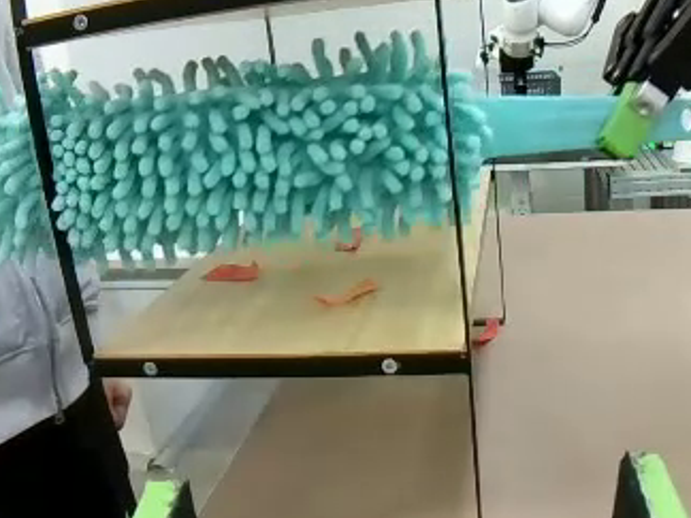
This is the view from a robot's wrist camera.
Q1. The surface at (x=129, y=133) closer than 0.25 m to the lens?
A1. no

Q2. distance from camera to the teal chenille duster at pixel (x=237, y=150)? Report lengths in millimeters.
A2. about 372 mm

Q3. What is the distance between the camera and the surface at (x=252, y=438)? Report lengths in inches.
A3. about 24 in

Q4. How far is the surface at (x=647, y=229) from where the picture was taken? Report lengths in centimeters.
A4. about 100 cm

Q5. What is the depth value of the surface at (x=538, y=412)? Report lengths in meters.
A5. about 0.60 m

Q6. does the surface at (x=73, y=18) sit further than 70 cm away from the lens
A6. no

